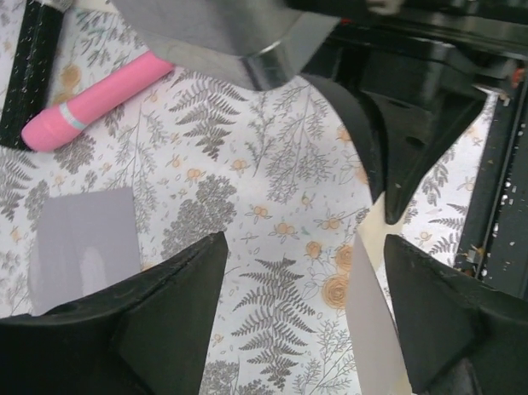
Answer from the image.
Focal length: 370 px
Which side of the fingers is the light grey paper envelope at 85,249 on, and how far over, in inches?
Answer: That's 11in to the left.
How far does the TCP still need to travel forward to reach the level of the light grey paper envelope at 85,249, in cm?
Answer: Estimated 17cm.
